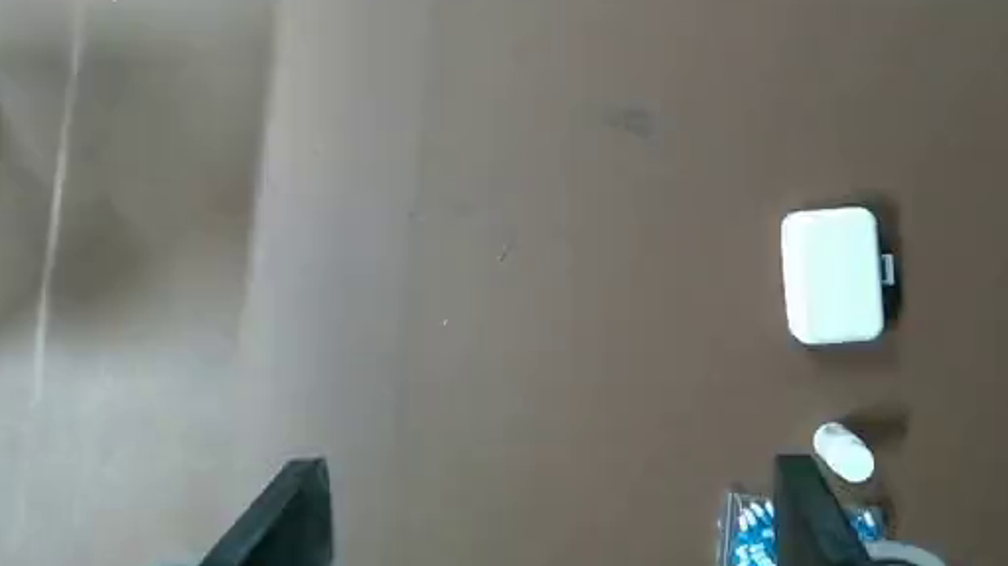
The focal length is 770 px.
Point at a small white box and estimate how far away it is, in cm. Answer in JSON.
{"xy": [833, 279], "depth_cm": 61.8}
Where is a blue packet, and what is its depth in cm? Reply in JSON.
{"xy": [756, 547], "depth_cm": 63.7}
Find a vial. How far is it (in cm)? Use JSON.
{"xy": [845, 450], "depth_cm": 60.8}
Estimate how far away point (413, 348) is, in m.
0.637
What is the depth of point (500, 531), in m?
0.637
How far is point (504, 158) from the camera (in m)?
0.642
